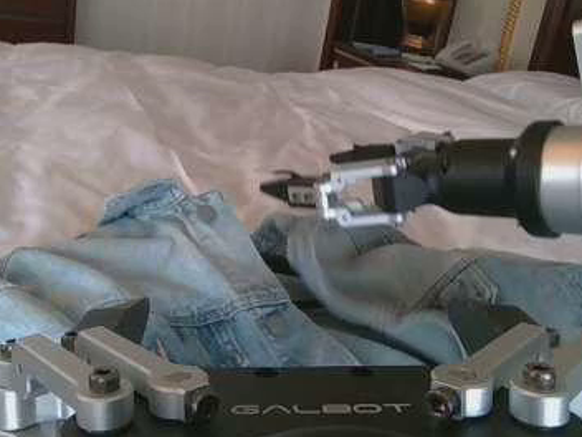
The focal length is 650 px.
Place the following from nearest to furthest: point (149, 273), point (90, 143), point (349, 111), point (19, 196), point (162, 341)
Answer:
point (162, 341) → point (149, 273) → point (19, 196) → point (90, 143) → point (349, 111)

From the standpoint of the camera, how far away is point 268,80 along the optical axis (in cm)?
168.1

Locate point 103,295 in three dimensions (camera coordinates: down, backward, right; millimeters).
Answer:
(56, -479, -137)

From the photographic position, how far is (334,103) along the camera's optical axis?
5.076ft

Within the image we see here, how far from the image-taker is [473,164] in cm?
39.0

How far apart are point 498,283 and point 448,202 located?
233 millimetres

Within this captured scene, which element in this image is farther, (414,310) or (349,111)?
(349,111)

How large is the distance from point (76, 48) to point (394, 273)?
3.709 feet

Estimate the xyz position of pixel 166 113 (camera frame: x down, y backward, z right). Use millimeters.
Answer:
(-190, -1161, -226)

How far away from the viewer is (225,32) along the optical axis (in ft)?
11.522

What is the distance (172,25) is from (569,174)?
327.6 centimetres

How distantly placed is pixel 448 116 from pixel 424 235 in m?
0.563

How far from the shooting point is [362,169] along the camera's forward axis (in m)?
0.400

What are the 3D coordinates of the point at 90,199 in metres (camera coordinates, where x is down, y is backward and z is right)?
(-0.023, -0.757, -0.236)

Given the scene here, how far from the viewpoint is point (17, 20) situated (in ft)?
8.762

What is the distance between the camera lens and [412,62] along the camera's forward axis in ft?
7.758

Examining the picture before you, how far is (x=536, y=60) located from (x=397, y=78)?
3.081 feet

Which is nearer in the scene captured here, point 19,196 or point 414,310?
point 414,310

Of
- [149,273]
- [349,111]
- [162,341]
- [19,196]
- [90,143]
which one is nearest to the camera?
[162,341]

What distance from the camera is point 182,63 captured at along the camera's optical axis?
1.564 meters

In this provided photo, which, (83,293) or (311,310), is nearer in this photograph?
(83,293)

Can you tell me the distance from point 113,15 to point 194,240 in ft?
9.755

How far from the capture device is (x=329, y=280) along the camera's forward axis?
1.976 feet
